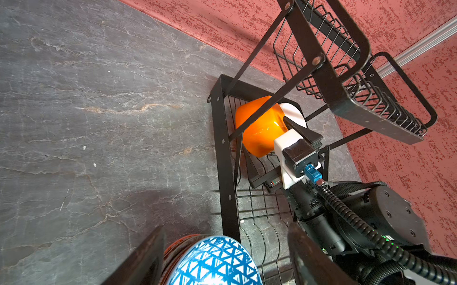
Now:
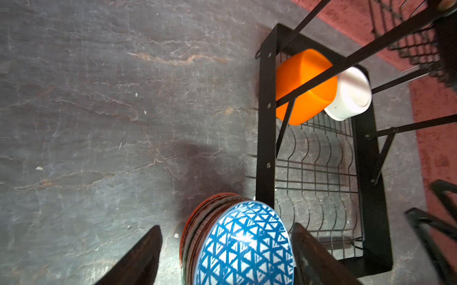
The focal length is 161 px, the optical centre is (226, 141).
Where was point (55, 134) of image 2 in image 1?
out of view
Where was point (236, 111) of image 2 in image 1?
[195, 150]
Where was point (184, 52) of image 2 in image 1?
[137, 102]
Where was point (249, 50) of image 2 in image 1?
[201, 96]
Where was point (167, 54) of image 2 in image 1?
[119, 105]
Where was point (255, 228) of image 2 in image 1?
[224, 267]
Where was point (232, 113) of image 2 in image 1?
[191, 152]
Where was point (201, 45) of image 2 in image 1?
[155, 95]
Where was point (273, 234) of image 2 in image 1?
[241, 268]
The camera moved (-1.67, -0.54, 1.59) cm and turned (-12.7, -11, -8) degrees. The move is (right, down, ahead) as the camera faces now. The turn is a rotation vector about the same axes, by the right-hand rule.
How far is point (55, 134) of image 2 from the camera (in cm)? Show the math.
Match in image 1: out of view, so can't triangulate
Estimated depth: about 20.6 cm
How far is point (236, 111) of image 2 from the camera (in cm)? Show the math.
Match in image 1: (195, 150)
Lens distortion: small
Without the rotation = (195, 150) rotated by (12.7, 11, 8) degrees = (228, 112)
Disparity in x = 228 - 236 = -8 px, too small to triangulate
Estimated depth: about 31.3 cm
